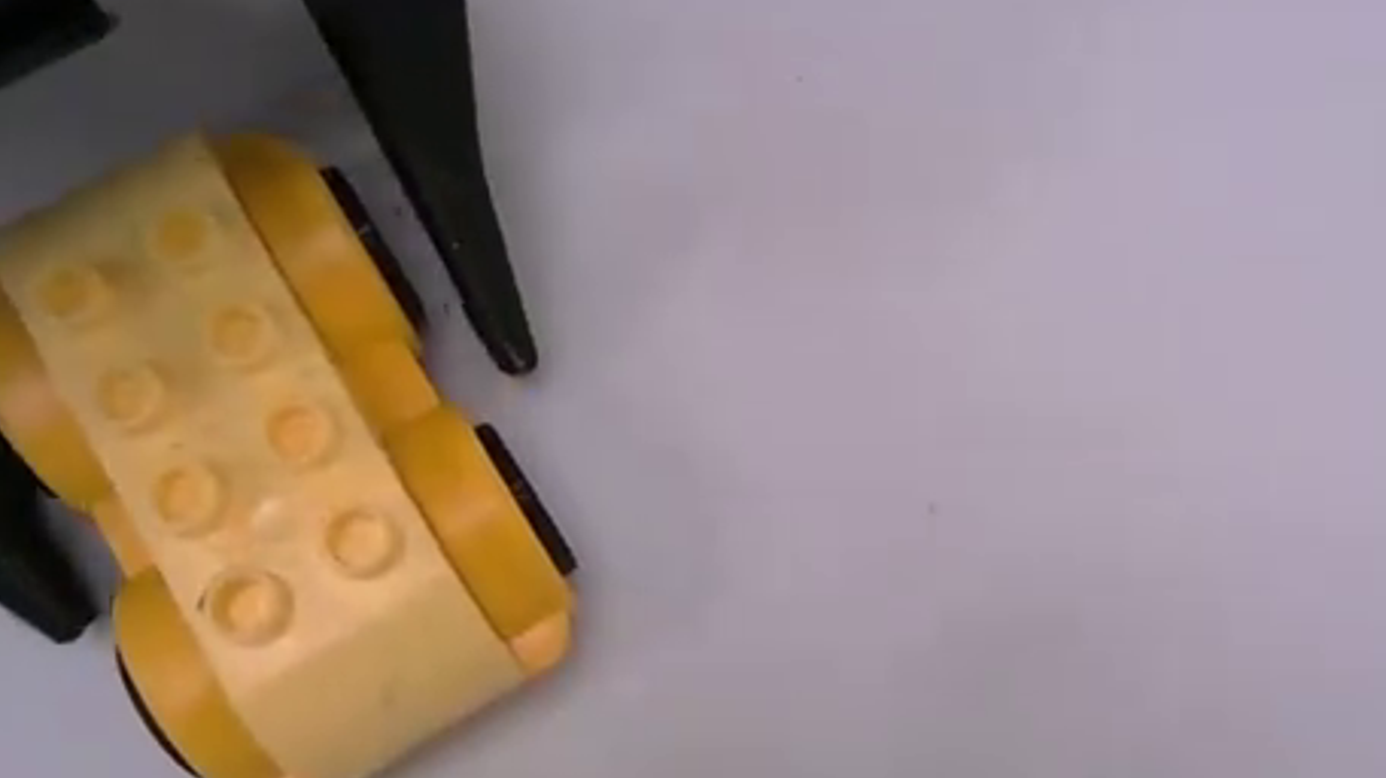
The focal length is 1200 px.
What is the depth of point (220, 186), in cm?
15.8
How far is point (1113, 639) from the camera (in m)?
0.20
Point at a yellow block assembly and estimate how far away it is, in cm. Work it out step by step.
Position in the image: (189, 344)
Endpoints: (89, 190), (421, 742)
Apparent span = sqrt((421 - 89)**2 + (742 - 190)**2) = 644 px
True span ~ 8.7 cm
Distance from the camera = focal length * true span / apparent span = 1200 * 8.7 / 644 = 16.2 cm
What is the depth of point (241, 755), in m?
0.16
